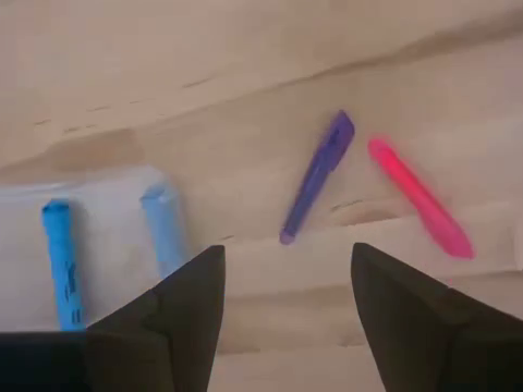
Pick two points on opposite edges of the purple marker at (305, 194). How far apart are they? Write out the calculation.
Actual size ≈ 8.9 cm
Opposite edges: (280, 240), (349, 118)
Apparent size = √((349 - 280)² + (240 - 118)²) = 140 px
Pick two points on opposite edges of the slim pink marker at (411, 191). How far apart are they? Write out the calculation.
Actual size ≈ 9.3 cm
Opposite edges: (368, 143), (469, 257)
Apparent size = √((469 - 368)² + (257 - 143)²) = 152 px
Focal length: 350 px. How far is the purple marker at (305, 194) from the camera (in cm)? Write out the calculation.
Depth = focal length × actual size / apparent size = 350 × 8.9 / 140 = 22.2 cm
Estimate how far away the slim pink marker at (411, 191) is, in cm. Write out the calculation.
Depth = focal length × actual size / apparent size = 350 × 9.3 / 152 = 21.4 cm
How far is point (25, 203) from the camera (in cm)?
27.6
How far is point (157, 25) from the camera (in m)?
0.206
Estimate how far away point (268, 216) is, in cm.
23.2
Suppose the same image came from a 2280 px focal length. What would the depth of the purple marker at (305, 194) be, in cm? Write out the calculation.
Depth = focal length × actual size / apparent size = 2280 × 8.9 / 140 = 144.9 cm
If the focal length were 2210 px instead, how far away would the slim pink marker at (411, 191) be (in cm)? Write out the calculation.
Depth = focal length × actual size / apparent size = 2210 × 9.3 / 152 = 135.2 cm
